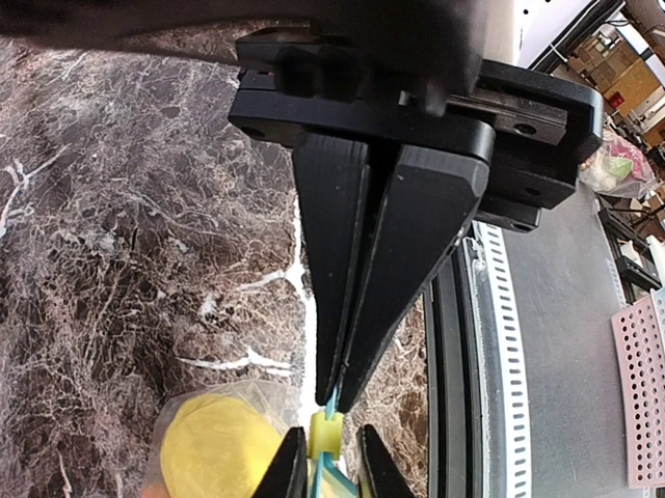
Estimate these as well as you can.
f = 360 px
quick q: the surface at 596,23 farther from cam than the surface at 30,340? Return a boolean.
true

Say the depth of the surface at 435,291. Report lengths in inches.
The z-distance from the camera to the surface at 435,291 is 11.8 in.

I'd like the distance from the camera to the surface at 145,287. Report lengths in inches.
Looking through the camera, the surface at 145,287 is about 8.0 in away.

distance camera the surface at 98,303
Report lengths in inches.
The z-distance from the camera to the surface at 98,303 is 7.3 in.

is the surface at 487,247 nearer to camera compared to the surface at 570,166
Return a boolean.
false

